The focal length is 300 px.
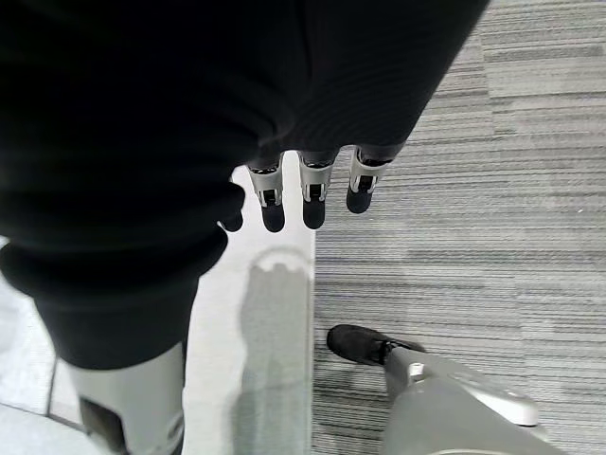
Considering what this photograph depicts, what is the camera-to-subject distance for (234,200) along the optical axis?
6.5cm

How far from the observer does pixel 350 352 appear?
53.3cm

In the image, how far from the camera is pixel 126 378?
0.219ft

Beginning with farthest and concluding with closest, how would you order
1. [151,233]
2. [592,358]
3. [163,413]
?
[592,358]
[163,413]
[151,233]

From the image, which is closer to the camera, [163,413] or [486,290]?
[163,413]

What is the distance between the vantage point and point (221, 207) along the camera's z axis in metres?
0.062

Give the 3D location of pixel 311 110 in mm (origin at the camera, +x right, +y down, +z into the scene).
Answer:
(6, -32, 73)

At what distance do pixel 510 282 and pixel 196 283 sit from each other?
703 millimetres

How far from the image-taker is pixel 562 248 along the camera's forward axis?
59.6 centimetres

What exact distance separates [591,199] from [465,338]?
394 millimetres

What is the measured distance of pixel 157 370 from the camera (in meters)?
0.071

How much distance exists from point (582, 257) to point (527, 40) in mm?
537

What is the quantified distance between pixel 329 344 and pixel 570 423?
450mm

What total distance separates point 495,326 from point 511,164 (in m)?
0.347

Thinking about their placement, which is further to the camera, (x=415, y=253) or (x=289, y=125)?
(x=415, y=253)

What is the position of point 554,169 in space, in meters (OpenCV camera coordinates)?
(0.564, -0.154, 0.632)

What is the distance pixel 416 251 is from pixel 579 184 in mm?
364

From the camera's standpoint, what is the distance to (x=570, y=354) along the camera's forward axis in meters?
0.553

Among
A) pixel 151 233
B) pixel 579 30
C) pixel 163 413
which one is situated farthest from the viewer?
pixel 579 30

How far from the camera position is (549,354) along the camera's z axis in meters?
0.557

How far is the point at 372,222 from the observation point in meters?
0.661

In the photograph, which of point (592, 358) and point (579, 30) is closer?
point (592, 358)

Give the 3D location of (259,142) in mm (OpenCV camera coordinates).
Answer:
(-6, -22, 66)
